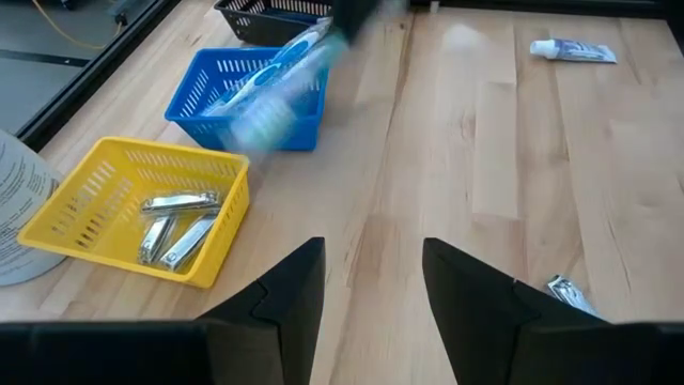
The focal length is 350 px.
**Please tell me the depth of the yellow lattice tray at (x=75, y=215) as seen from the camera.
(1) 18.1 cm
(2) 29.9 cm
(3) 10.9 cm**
(2)

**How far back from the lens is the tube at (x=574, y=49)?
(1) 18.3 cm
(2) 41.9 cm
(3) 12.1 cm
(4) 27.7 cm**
(2)

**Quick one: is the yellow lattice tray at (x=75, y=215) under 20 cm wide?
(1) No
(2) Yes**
(2)

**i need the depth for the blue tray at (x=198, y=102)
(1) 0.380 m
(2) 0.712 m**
(1)

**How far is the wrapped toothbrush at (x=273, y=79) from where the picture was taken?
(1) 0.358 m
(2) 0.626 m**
(1)

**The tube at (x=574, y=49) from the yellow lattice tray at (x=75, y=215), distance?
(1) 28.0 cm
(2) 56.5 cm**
(2)

